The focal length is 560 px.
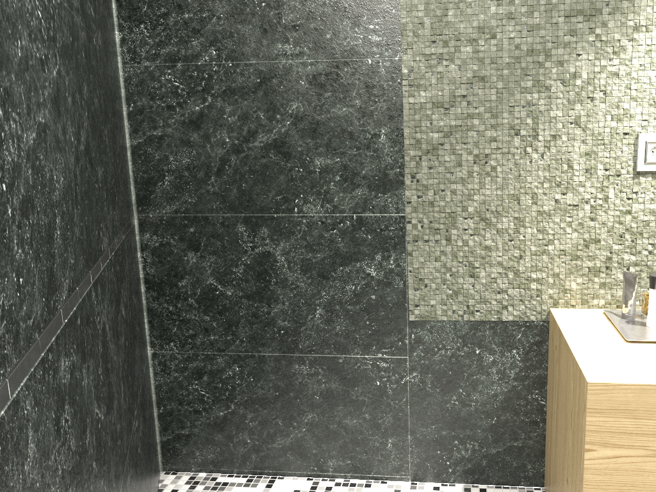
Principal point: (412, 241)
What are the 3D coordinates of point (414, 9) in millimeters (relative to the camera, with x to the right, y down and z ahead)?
(11, -793, 1914)

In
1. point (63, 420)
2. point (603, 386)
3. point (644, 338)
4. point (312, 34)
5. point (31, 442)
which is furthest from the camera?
point (312, 34)

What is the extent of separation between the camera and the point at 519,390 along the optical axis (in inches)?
83.7

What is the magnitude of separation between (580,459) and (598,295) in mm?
686

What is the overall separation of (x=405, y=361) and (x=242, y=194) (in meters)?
0.88

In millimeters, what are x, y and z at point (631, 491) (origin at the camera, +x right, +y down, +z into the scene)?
(575, 655, 1470)

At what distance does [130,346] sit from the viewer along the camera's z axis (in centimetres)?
172

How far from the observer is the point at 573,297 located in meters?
2.04

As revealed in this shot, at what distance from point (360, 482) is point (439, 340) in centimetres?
68

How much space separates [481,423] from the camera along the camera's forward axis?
2.16 meters

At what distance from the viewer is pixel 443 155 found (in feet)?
6.53

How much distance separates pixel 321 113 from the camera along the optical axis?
2.01 meters

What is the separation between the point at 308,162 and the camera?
2.04m

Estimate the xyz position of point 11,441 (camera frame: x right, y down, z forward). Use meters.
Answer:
(-0.46, 0.23, 0.64)

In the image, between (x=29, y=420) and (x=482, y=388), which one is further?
(x=482, y=388)

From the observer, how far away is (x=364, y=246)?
6.83 ft

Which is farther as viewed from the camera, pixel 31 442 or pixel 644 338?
pixel 644 338

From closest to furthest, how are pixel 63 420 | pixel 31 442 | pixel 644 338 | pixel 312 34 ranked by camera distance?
pixel 31 442 < pixel 63 420 < pixel 644 338 < pixel 312 34

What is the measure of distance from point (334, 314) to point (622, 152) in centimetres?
120

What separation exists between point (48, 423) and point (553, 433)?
5.28 feet

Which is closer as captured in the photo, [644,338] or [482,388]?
[644,338]

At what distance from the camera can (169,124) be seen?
2065mm

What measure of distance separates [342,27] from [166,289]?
1.20 meters
